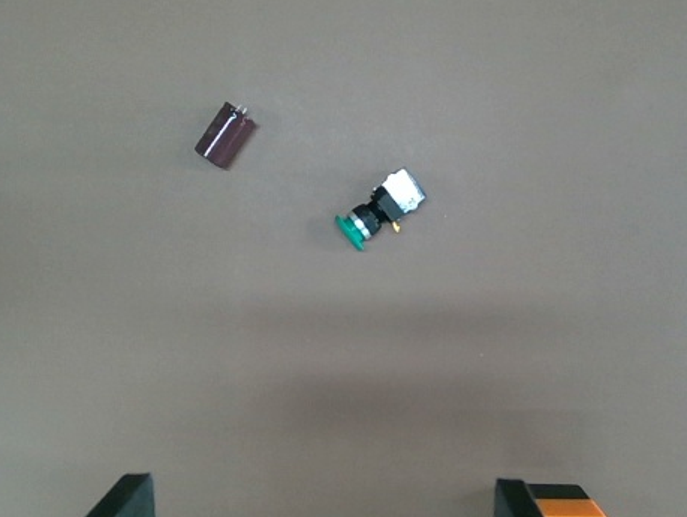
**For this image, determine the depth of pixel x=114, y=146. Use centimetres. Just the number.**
53.7

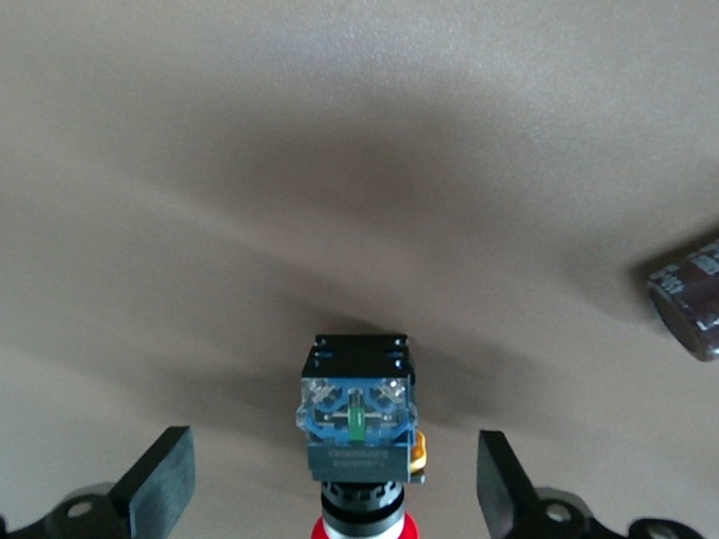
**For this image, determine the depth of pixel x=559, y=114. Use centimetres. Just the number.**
14.0

